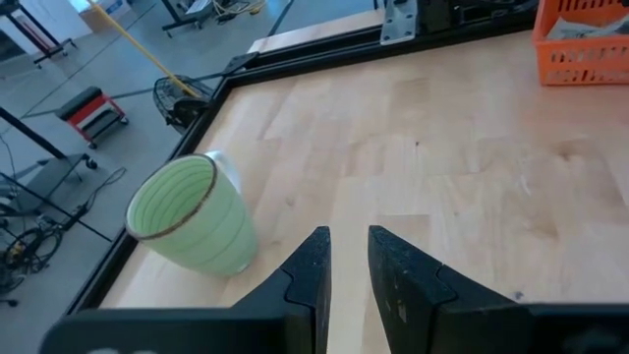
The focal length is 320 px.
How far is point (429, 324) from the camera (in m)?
0.061
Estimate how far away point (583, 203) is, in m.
0.246
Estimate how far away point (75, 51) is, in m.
5.319
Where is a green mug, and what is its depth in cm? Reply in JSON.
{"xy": [189, 219], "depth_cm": 23.5}
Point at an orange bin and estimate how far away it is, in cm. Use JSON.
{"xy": [586, 60], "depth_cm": 29.5}
